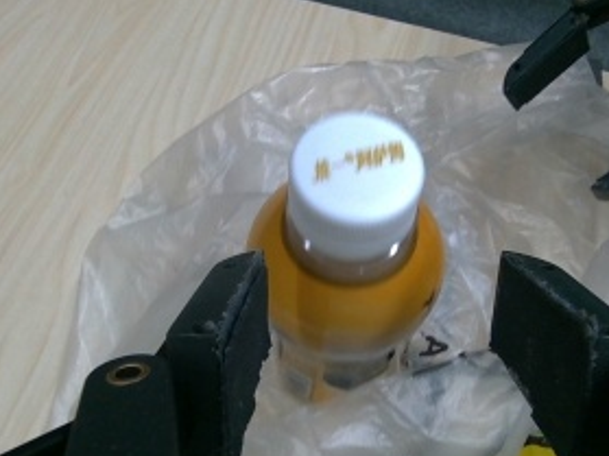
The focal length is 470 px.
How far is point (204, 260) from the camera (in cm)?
21.5
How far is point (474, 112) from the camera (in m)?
0.29
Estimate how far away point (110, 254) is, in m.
0.23
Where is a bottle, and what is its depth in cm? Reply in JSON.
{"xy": [345, 232], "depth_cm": 10.0}
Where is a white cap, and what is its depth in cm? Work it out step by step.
Pixel: (359, 162)
Edge pixels: (355, 114), (355, 260)
Size in the image = 260 - 114 = 146 px
Real size ≈ 3.3 cm
Distance from the camera = focal length × real size / size in the image = 470 × 3.3 / 146 = 10.6 cm
